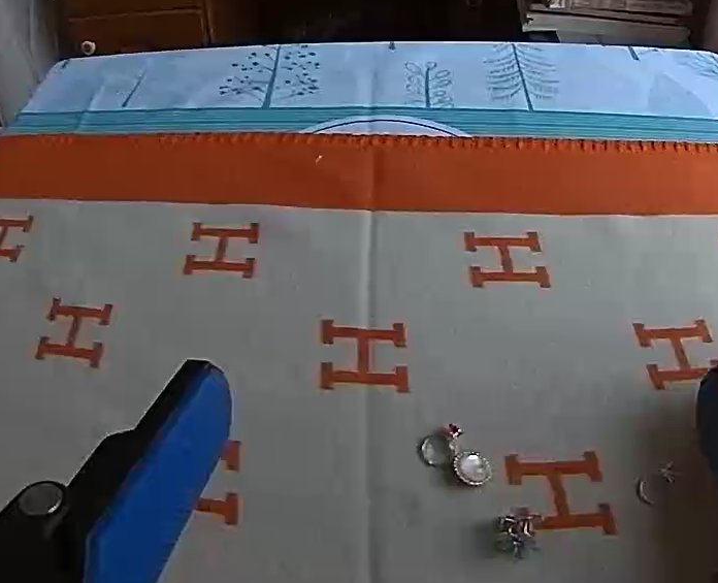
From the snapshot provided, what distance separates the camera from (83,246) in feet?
1.30

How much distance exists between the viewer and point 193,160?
0.44 metres

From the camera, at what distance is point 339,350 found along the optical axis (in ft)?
1.11

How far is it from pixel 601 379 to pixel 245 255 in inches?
8.59

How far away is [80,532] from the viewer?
75mm

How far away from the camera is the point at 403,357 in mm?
332

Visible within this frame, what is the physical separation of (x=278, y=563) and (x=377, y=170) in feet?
0.86

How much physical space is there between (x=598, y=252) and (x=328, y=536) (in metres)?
0.23

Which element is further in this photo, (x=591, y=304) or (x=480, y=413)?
(x=591, y=304)

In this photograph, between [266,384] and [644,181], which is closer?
[266,384]

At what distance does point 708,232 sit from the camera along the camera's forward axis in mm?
370

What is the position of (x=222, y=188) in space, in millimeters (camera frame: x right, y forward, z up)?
(-94, 423, 68)

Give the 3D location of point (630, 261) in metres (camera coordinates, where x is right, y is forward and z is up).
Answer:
(0.165, 0.362, 0.016)

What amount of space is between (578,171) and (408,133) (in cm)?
12.7

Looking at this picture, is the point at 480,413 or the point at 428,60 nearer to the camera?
the point at 480,413

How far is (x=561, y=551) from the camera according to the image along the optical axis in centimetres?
26.0

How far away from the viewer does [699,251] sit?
14.24 inches

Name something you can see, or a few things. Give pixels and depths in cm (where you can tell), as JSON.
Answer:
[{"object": "sparkly brooch", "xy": [518, 533], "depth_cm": 26.5}, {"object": "H-patterned cloth", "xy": [253, 324], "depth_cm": 35.2}, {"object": "small ring", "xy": [655, 486]}]
